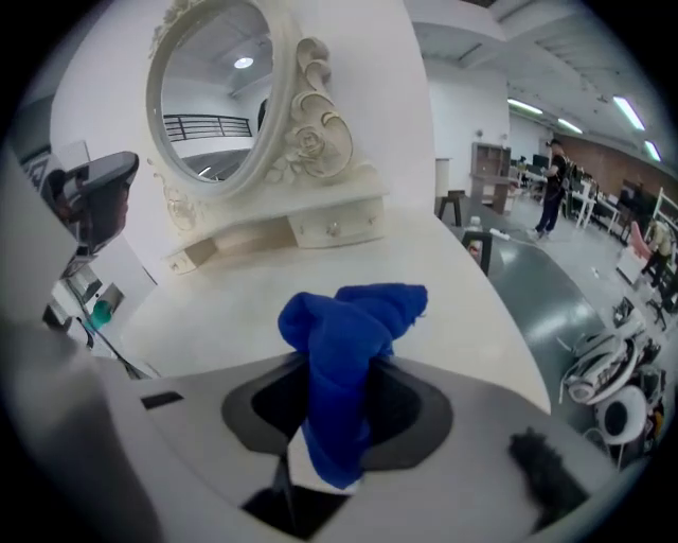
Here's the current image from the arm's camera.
The camera's distance to point (424, 264) comes out to 210mm.
Measured from the camera, point (311, 415) is 80mm away.
Relative to the camera, point (208, 339) is deeper than point (415, 303) by 80mm.
Measured in 3D, the distance from point (424, 264) to point (248, 369) is 226mm.
From the camera's viewpoint, the farther of point (203, 327) and point (248, 369) is point (203, 327).
The Euclidean distance from point (415, 303) to point (311, 415) measures 102mm.
Point (432, 293) lies at roughly 170mm from the camera.
The distance from point (208, 339) to point (432, 293) is 312mm.
